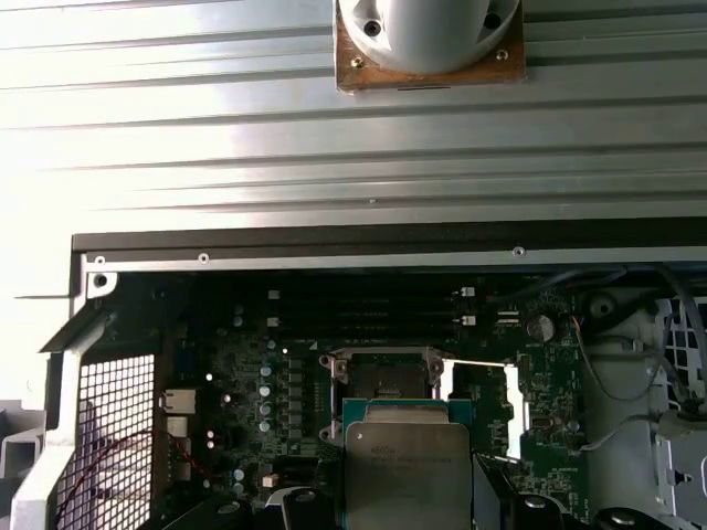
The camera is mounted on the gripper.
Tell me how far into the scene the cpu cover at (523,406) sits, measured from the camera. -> About 0.326 m.
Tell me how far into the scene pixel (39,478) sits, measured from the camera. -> About 0.199 m.
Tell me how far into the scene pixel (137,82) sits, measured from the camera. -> About 0.383 m.
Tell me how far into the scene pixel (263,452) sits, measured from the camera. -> About 0.329 m.
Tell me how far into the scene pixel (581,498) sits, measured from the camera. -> About 0.317 m.
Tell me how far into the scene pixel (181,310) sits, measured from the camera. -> About 0.317 m.
